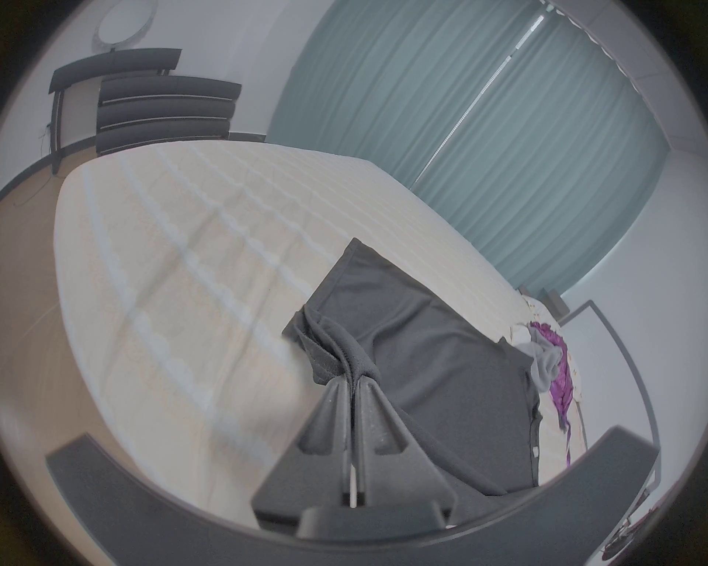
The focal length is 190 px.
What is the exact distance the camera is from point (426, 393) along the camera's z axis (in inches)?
7.87

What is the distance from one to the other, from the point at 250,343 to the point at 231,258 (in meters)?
0.103

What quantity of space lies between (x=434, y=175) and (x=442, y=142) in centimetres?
26.9

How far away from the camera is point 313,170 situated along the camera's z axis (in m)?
0.512

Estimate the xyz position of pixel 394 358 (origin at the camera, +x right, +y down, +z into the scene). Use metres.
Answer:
(0.049, 0.090, 0.219)

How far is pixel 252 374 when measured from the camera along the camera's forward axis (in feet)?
0.451

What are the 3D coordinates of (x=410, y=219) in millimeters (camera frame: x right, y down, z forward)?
(205, -231, 662)

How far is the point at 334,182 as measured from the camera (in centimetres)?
52.2

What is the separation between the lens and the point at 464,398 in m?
0.222

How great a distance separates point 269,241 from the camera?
0.242 metres

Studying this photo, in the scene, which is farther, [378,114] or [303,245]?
[378,114]

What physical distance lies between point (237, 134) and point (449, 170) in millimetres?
2246

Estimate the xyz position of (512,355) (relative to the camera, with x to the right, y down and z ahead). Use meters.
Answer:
(0.391, 0.179, 0.372)

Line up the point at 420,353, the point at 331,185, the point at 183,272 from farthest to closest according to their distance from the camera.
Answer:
the point at 331,185 > the point at 420,353 > the point at 183,272

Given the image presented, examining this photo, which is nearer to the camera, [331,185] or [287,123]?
[331,185]

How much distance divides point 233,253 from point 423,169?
157.5 centimetres

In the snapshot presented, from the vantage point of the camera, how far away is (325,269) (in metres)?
0.263

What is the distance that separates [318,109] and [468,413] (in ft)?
7.224

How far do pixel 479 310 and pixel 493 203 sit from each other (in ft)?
4.124

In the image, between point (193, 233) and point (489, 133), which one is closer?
point (193, 233)

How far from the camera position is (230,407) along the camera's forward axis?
0.113 metres

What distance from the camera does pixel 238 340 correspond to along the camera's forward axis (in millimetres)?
148

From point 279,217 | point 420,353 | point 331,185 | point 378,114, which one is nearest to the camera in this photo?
point 420,353
